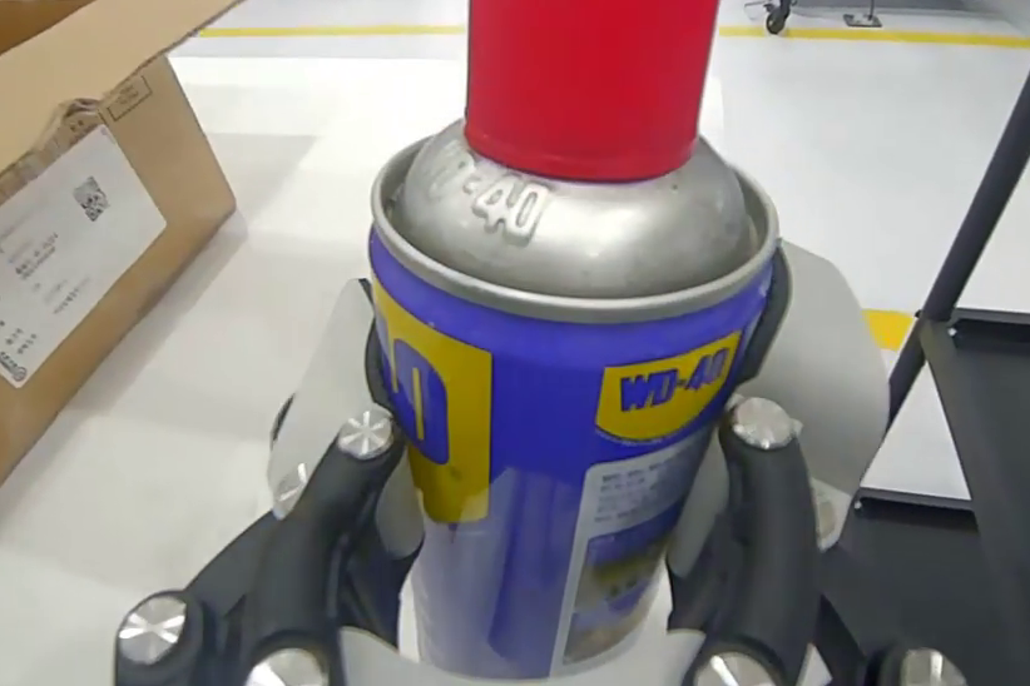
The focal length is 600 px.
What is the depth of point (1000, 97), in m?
1.711
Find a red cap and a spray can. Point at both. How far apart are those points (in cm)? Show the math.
Red cap: pixel (589, 16), depth: about 6.8 cm
Spray can: pixel (573, 264), depth: about 7.7 cm
Gap across the image: about 2.8 cm
Depth gap = 7.7 - 6.8 = 0.9 cm
Straight-line distance = sqrt(gap across the image^2 + depth gap^2) = sqrt(2.8^2 + 0.9^2) = 2.9 cm
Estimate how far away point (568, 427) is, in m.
0.084
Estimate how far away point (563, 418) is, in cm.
8.3
